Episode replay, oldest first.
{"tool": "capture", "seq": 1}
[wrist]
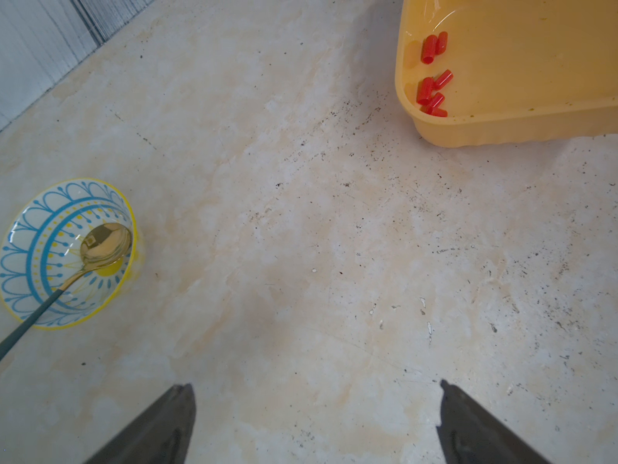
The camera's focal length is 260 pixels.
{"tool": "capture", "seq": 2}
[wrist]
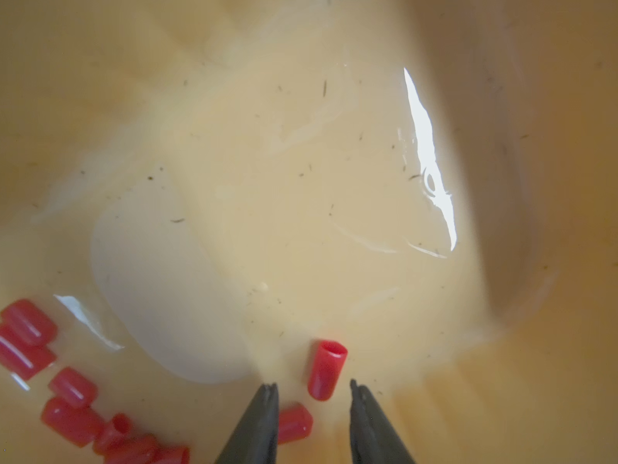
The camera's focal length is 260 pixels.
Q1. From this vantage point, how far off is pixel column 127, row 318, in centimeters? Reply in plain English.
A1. About 10.1 centimetres.

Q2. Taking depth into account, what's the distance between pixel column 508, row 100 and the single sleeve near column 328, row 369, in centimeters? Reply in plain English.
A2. About 11.2 centimetres apart.

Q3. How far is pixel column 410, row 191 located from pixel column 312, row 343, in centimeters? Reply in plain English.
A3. Looks like 6.9 centimetres.

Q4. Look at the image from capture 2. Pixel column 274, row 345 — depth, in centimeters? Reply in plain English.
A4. It's roughly 10.7 centimetres from the lens.

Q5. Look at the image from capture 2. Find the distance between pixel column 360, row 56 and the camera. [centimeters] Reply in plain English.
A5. About 8.3 centimetres from the camera.

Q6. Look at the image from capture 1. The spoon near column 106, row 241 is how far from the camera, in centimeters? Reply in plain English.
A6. The camera is 23.9 centimetres from the spoon near column 106, row 241.

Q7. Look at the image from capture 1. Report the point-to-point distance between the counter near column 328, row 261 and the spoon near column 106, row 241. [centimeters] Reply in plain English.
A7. Best guess: 21.0 centimetres.

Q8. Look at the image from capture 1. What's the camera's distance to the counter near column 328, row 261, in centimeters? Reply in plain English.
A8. About 24.7 centimetres from the camera.

